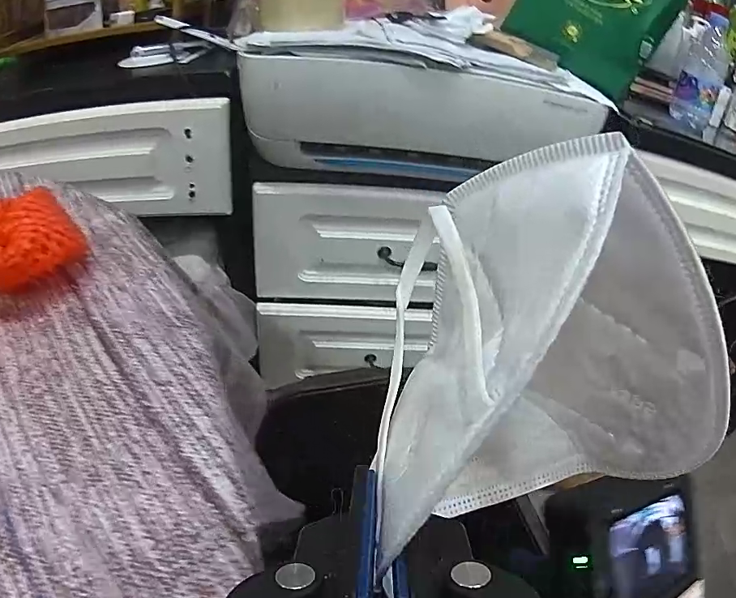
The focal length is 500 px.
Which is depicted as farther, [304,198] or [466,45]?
[304,198]

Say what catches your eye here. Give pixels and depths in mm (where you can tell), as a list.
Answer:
- purple cloth (17, 458): 158 mm
- orange foam net (21, 243)
- white folded face mask (576, 328)
- black bin (317, 425): 440 mm

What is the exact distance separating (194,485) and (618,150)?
0.165m

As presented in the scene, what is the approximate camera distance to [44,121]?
47.4cm

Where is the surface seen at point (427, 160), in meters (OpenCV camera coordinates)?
(0.067, -0.160, 0.553)

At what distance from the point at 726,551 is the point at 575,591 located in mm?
1106

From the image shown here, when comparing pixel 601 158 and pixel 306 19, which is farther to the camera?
pixel 306 19

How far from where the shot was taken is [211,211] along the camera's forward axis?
581 millimetres

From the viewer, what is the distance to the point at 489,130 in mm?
506

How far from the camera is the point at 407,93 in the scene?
0.476m

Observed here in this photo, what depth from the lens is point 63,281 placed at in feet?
0.807

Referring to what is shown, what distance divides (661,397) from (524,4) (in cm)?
67.4

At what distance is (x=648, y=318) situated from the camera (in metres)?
0.090

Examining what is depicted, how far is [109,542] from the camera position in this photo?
13.9 cm

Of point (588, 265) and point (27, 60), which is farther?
point (27, 60)

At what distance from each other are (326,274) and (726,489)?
1.133m

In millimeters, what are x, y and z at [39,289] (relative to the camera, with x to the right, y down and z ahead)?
(-186, -10, 238)

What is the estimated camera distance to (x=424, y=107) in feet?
1.596
